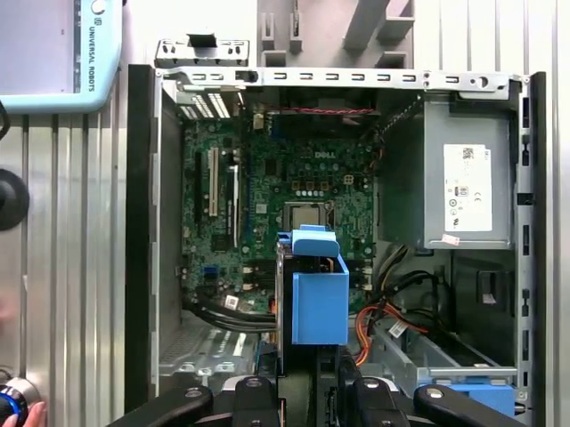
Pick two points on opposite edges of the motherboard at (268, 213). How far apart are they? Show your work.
Actual size ≈ 24.4 cm
Edges: (182, 214), (373, 212)
Size in pixels = √((373 - 182)² + (214 - 212)²) = 191 px
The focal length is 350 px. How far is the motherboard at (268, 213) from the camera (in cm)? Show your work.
Depth = focal length × actual size / size in pixels = 350 × 24.4 / 191 = 44.7 cm
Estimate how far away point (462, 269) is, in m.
0.435
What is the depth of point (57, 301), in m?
0.463
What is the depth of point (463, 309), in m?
0.429
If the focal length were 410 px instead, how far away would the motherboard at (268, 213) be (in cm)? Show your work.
Depth = focal length × actual size / size in pixels = 410 × 24.4 / 191 = 52.4 cm
